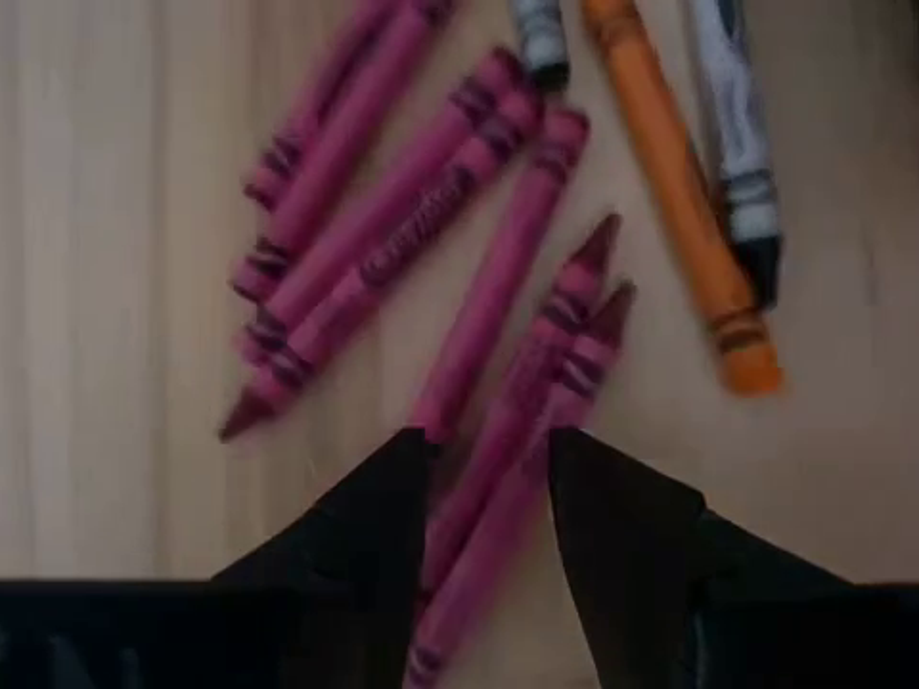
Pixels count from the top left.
[INFO] the purple crayon @ (502,446) distance from lens: 5 inches
